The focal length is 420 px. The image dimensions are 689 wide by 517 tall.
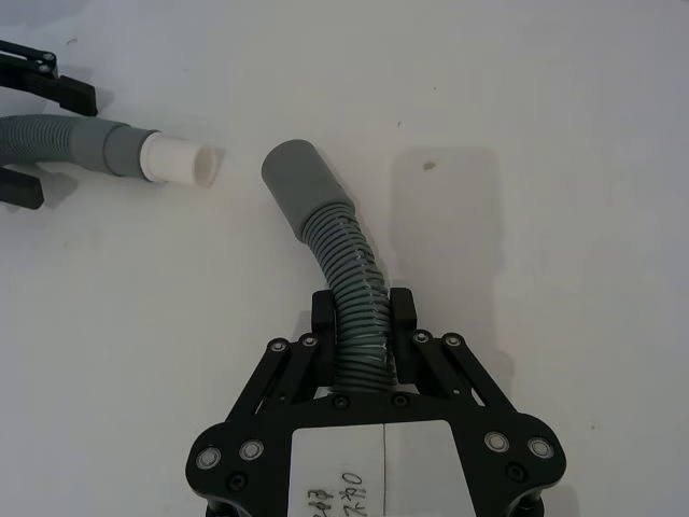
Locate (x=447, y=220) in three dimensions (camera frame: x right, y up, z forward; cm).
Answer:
(4.0, 1.5, 16.8)

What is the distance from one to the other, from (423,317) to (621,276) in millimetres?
71

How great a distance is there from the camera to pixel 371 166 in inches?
7.22

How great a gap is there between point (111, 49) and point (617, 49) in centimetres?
26.6

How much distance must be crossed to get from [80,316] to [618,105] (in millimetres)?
245

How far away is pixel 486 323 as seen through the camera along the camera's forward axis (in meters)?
0.151

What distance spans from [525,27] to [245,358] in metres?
0.194

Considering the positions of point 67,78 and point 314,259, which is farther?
point 67,78

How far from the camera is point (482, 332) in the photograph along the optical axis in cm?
15.0

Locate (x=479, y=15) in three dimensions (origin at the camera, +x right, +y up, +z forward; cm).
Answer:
(6.5, 11.8, 20.4)

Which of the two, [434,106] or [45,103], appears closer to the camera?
[434,106]

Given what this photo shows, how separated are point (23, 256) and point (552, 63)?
10.32 inches

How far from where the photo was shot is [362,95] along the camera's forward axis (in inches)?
7.82

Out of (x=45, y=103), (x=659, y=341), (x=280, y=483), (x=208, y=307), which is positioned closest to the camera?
(x=280, y=483)

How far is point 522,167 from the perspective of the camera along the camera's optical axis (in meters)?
0.170

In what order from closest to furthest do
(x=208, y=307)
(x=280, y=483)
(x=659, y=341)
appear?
(x=280, y=483)
(x=659, y=341)
(x=208, y=307)

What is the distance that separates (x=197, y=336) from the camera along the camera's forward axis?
17.0 centimetres

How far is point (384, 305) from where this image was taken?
0.528ft

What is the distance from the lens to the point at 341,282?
164mm

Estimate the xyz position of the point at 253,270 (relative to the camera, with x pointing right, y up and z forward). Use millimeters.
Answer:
(-39, -5, 175)

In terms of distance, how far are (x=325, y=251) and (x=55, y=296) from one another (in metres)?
0.127

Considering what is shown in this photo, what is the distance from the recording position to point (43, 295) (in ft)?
0.627

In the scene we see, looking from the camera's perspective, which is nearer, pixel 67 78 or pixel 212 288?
pixel 212 288
